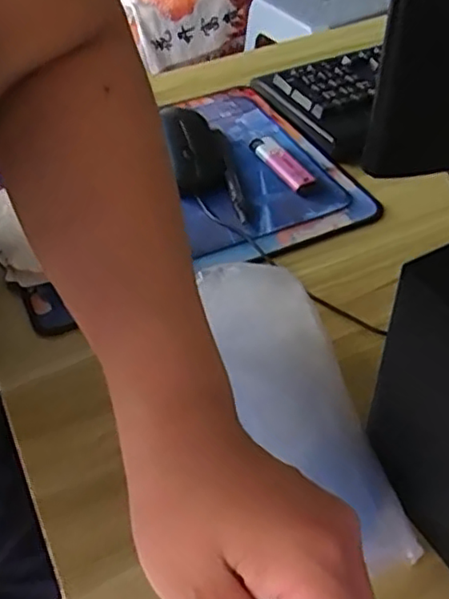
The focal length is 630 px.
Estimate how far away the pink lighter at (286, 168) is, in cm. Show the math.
Opposite edges: (256, 138), (307, 187)
Actual size ≈ 6.2 cm
Size in the image = sqrt((307 - 256)^2 + (187 - 138)^2) = 71 px
Distance from the camera = focal length * actual size / size in the image = 630 * 6.2 / 71 = 55.0 cm
